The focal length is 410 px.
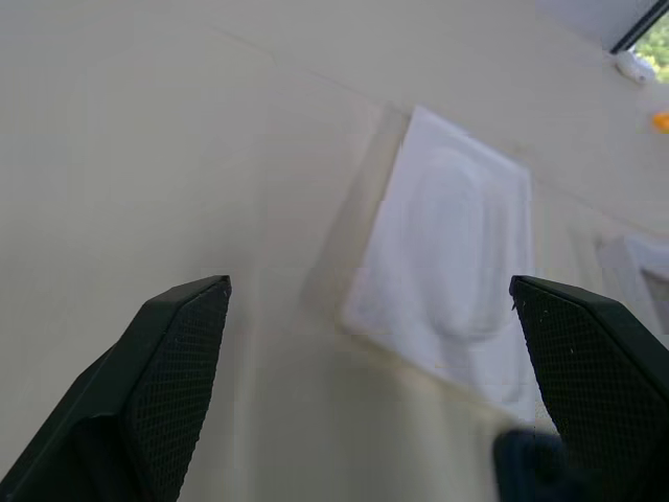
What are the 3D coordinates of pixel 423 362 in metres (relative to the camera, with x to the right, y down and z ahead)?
(0.032, 0.039, 0.149)

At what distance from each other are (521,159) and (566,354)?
21.9cm

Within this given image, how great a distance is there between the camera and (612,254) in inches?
9.83

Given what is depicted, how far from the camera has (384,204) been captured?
0.617ft

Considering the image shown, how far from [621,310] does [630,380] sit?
1.6 centimetres

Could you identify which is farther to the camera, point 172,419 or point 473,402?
point 473,402

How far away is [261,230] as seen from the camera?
0.501 feet

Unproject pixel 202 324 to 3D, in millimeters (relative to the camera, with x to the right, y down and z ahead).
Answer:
(-26, 14, 82)

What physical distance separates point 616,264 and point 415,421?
0.186 m

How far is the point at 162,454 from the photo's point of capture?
2.49 inches

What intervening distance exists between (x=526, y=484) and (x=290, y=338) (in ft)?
0.312

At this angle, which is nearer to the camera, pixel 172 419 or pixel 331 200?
pixel 172 419

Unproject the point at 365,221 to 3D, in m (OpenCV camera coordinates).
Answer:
(0.013, -0.014, 0.177)

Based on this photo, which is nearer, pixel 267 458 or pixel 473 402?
pixel 267 458

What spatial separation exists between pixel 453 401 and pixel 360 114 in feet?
0.492

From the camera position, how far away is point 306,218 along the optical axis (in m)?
0.165

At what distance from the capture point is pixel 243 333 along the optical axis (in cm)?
12.8

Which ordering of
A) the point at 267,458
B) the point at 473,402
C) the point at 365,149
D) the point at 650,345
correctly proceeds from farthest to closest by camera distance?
1. the point at 365,149
2. the point at 473,402
3. the point at 267,458
4. the point at 650,345

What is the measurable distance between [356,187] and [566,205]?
0.154m

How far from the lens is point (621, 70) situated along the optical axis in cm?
53.9

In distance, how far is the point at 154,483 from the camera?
0.062 metres

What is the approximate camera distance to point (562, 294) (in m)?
0.082

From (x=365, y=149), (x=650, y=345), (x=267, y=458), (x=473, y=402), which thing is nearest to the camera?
(x=650, y=345)
